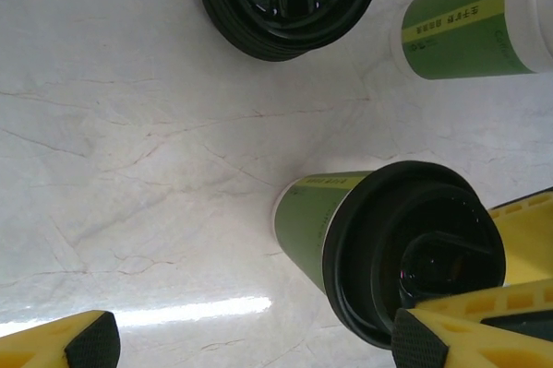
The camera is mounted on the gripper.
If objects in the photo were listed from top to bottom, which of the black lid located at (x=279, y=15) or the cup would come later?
the cup
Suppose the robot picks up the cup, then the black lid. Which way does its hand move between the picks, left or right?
left
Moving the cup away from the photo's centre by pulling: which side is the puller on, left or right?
right
